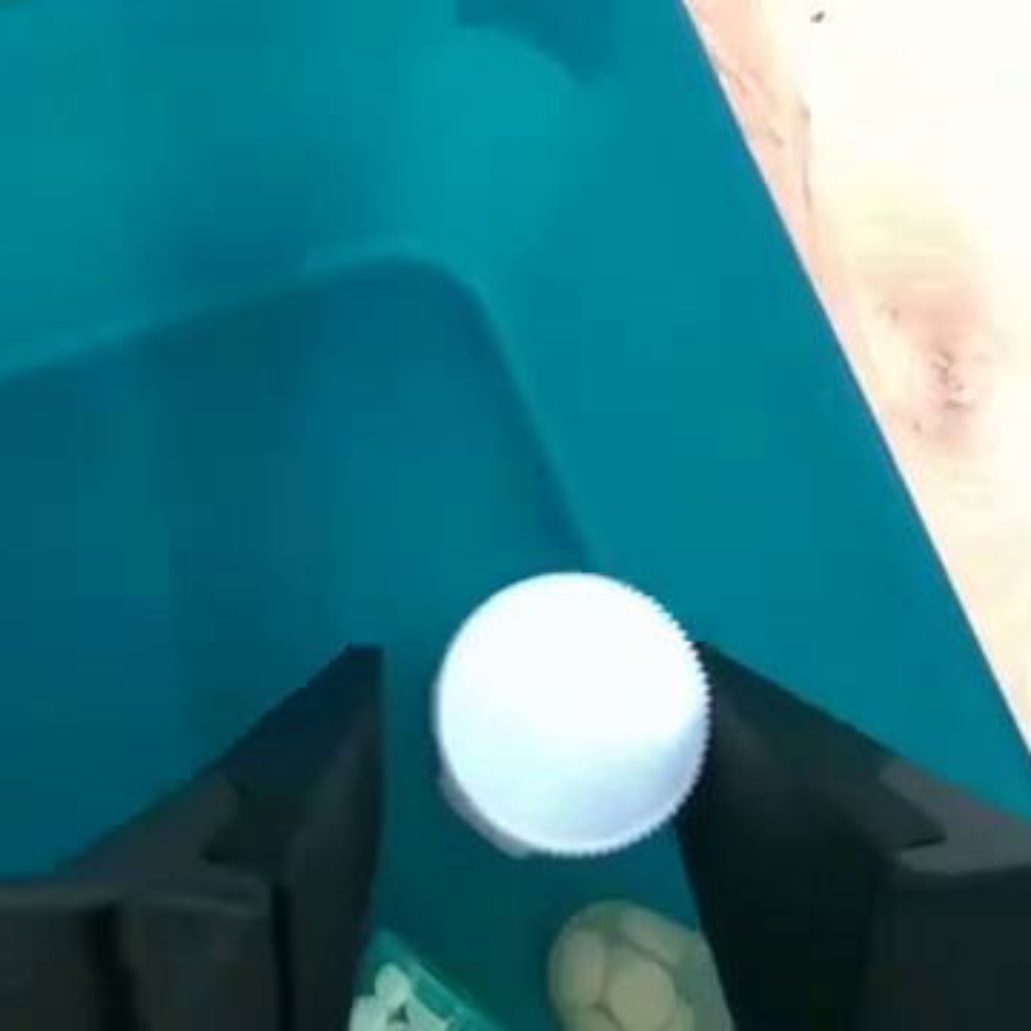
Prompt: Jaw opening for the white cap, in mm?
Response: About 26 mm.

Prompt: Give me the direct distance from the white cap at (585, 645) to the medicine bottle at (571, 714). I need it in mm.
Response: About 7 mm.

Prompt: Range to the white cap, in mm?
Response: About 91 mm.

